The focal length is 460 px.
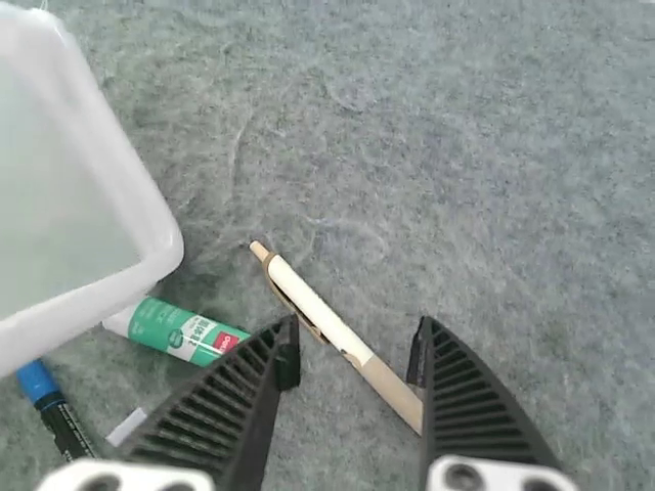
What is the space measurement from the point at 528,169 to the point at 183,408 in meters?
0.223

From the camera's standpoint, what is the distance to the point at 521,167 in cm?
25.1

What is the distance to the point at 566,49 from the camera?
0.285 meters

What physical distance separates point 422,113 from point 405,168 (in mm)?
39

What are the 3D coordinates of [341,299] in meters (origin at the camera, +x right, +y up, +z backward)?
(0.009, -0.027, -0.216)

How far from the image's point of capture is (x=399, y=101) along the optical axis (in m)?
0.265

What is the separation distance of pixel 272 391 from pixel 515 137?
8.30 inches

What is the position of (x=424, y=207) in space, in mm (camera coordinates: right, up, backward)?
(52, 18, -238)

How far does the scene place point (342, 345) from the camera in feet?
0.647

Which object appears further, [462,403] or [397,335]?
[397,335]

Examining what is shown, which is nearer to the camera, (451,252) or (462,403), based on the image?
(462,403)

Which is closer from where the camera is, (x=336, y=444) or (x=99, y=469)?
(x=99, y=469)

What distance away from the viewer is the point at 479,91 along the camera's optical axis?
270 millimetres

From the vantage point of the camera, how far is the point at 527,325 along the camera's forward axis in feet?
0.711

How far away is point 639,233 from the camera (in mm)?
238

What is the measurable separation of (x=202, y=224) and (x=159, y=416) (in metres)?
0.146

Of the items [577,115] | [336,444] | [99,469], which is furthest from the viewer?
[577,115]

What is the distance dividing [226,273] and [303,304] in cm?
4.2

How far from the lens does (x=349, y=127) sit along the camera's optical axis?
256 mm

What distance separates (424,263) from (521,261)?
4.9 cm

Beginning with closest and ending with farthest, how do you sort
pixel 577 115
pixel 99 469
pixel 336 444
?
pixel 99 469 < pixel 336 444 < pixel 577 115

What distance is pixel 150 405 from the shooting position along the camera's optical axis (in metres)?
0.194

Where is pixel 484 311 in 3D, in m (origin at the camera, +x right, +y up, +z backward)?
(0.076, -0.032, -0.218)
